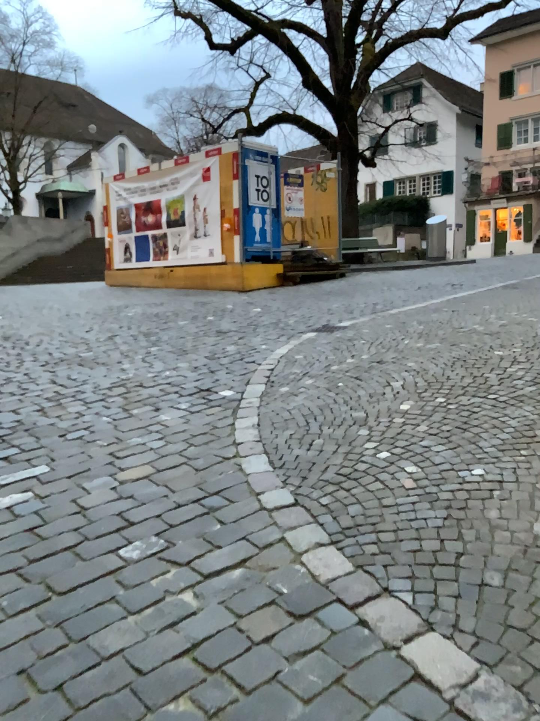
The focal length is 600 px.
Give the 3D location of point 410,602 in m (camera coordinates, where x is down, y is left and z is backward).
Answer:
(0.84, -0.48, -2.03)

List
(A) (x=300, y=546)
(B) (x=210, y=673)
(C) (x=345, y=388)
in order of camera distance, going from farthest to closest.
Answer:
(C) (x=345, y=388), (A) (x=300, y=546), (B) (x=210, y=673)

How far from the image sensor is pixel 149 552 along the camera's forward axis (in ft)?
7.84

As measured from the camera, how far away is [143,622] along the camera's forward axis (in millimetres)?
1965

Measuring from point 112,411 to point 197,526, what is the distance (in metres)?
1.78

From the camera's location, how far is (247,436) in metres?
3.68

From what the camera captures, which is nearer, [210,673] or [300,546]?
[210,673]

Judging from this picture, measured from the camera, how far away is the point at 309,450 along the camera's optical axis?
11.1 feet

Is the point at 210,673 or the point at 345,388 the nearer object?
the point at 210,673

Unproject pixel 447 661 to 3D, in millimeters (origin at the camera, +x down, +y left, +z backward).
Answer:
(909, -525, -1768)

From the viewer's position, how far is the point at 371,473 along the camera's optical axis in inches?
118

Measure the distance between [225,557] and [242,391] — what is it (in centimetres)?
231

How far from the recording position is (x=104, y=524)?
8.57 feet

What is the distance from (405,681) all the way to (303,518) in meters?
0.98

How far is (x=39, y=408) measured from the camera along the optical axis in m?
4.28

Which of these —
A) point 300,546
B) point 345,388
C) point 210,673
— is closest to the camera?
point 210,673

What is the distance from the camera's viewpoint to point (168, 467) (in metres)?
3.23

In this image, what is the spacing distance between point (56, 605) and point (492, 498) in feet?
5.90

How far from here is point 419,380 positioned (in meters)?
4.46

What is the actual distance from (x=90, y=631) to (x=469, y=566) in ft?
4.38

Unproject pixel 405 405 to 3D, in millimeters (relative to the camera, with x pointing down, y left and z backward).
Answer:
(347, -893, -3939)

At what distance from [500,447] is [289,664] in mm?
1792
